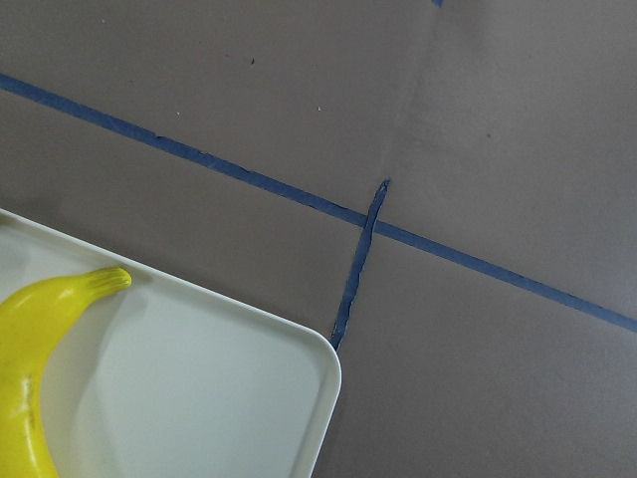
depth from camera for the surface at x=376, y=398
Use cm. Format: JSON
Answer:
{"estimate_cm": 33.8}
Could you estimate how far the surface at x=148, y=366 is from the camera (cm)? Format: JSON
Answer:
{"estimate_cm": 30.1}
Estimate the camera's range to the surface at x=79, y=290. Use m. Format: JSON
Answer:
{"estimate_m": 0.277}
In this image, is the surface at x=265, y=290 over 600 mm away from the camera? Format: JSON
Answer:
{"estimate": false}
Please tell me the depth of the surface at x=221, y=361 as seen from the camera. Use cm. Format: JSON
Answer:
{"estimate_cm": 31.2}
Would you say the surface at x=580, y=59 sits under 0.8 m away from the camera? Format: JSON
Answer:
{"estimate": true}
